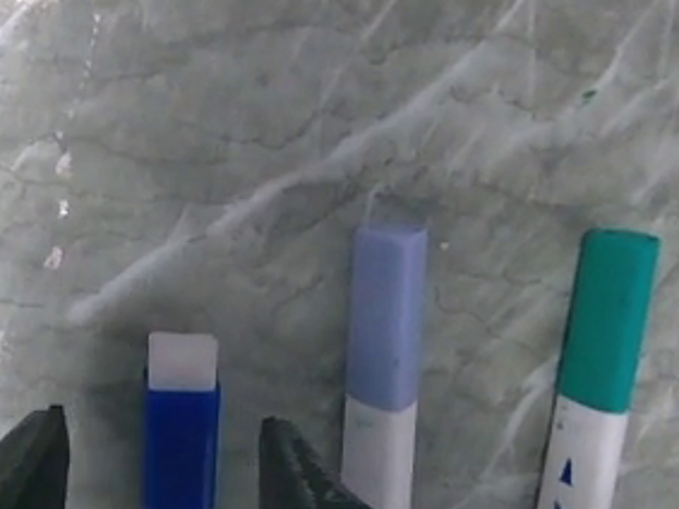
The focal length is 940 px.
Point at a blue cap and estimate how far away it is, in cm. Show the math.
Pixel: (389, 248)
Edge pixels: (381, 409), (390, 224)
Span in pixels = sqrt((390 - 381)^2 + (409 - 224)^2) = 185 px
True span ≈ 3.2 cm
Distance = focal length * true span / span in pixels = 940 * 3.2 / 185 = 16.3 cm
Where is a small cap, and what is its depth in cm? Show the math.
Pixel: (615, 282)
Edge pixels: (592, 406), (623, 232)
Span in pixels = sqrt((623 - 592)^2 + (406 - 232)^2) = 177 px
True span ≈ 3.1 cm
Distance = focal length * true span / span in pixels = 940 * 3.1 / 177 = 16.5 cm
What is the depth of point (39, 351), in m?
0.164
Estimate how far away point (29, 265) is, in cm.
16.0
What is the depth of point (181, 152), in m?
0.156
